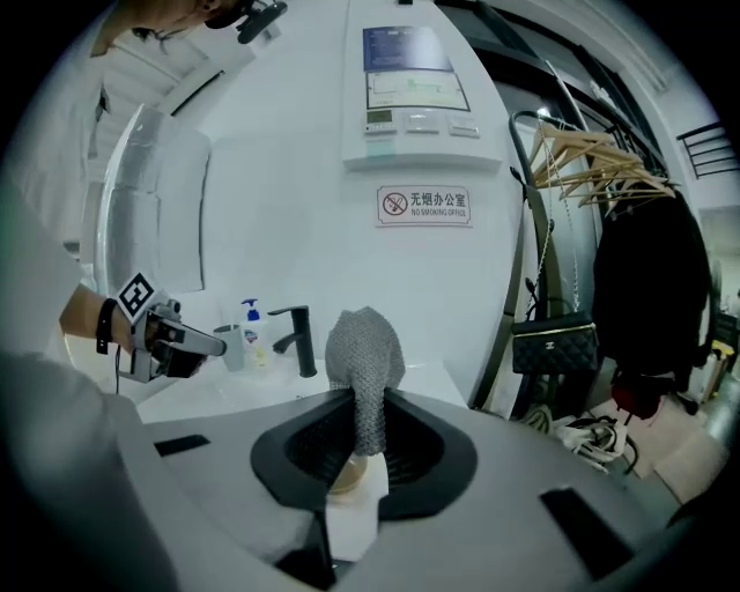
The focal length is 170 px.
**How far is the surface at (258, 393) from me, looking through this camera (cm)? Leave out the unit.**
33.2

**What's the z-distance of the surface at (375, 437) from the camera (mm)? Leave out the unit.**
85

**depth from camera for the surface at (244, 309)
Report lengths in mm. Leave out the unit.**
514

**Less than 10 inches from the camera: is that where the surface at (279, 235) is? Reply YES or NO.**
NO

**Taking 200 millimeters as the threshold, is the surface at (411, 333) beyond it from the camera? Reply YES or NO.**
YES

